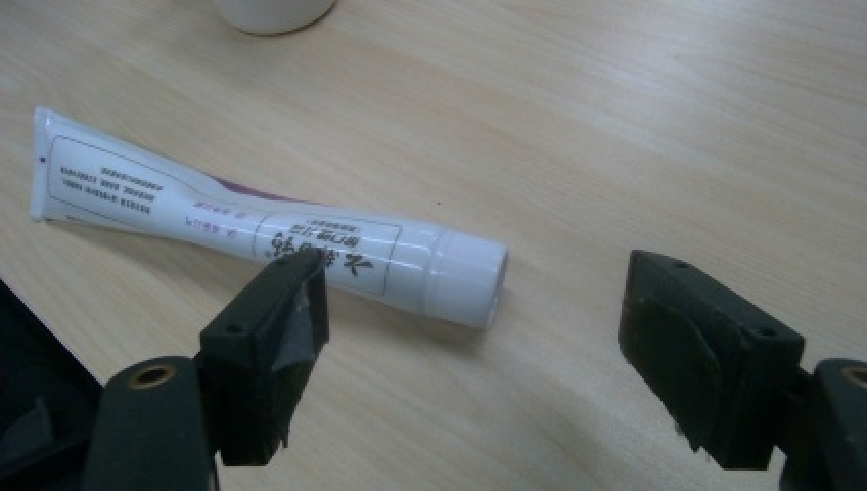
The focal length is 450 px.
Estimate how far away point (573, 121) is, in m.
0.193
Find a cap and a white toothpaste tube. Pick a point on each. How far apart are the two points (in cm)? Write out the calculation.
Cap: at (471, 258), depth ≈ 13.1 cm
White toothpaste tube: at (420, 266), depth ≈ 13.1 cm
Gap across the image ≈ 1.5 cm
Depth gap = 13.1 - 13.1 = 0.0 cm
Straight-line distance = √(gap across the image² + depth gap²) = √(1.5² + 0.0²) = 1.5 cm
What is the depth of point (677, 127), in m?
0.186
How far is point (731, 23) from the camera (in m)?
0.220
